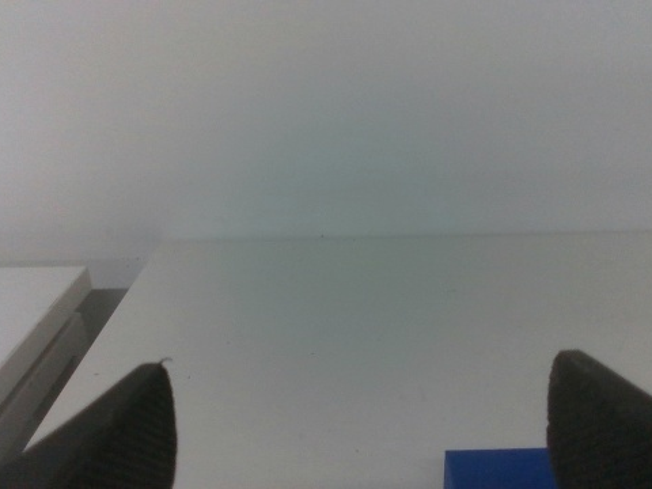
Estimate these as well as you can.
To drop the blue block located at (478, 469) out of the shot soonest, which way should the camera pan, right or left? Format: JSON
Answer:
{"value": "left"}
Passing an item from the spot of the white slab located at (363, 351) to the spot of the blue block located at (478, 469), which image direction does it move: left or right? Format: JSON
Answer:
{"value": "right"}
